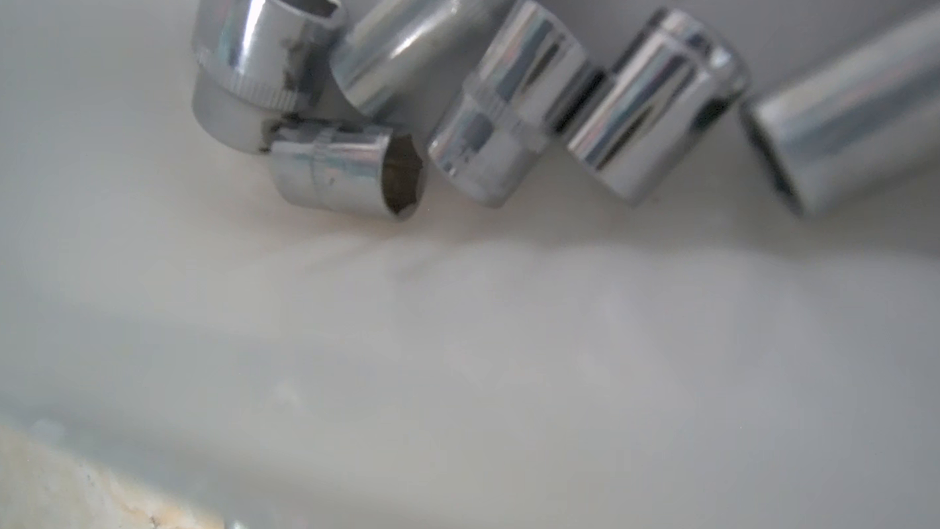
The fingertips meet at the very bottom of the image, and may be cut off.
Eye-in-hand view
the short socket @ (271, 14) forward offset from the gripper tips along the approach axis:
20 mm
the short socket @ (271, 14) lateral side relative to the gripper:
left
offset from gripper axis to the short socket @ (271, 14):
28 mm left and 90 mm up
